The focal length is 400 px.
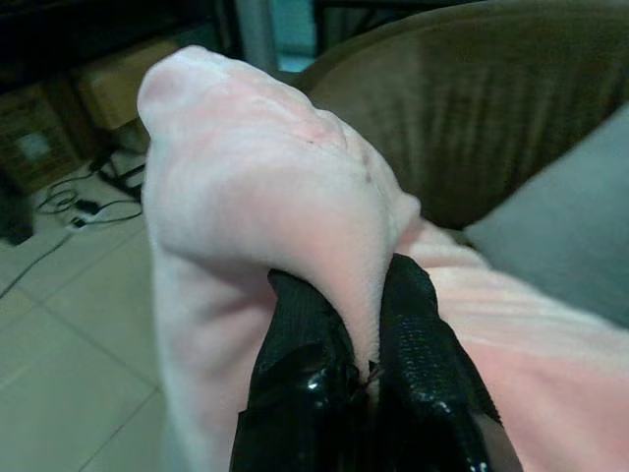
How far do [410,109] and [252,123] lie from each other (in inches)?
23.95

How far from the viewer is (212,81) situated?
0.16m

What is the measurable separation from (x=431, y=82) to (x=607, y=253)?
0.38m

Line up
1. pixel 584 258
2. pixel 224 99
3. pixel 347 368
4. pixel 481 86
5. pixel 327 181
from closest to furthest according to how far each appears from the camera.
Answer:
pixel 347 368
pixel 327 181
pixel 224 99
pixel 584 258
pixel 481 86

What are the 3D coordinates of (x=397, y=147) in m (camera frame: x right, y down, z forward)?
(0.141, -0.151, 0.699)

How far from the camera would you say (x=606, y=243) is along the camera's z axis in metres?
0.46

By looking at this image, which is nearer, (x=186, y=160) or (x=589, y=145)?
(x=186, y=160)

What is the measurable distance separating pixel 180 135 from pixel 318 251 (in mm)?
87

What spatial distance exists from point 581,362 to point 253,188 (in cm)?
9.6

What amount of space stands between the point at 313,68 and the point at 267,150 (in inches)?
25.47

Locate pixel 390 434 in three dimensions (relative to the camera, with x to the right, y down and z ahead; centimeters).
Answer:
(1.1, 2.9, 5.9)

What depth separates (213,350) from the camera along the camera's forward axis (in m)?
0.12

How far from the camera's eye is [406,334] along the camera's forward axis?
0.06 metres

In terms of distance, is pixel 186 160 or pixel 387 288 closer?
pixel 387 288

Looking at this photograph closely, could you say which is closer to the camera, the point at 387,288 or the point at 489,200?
the point at 387,288

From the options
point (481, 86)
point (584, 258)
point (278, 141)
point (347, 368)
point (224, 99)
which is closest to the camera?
point (347, 368)

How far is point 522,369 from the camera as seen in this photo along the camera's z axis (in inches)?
4.02

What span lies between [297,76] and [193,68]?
0.57 metres

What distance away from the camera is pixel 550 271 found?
498mm

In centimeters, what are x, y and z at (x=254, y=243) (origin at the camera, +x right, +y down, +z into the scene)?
(-1.3, 0.2, 8.3)

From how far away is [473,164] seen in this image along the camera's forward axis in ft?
2.24

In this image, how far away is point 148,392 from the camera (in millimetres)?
960

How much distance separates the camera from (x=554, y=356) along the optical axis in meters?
0.11
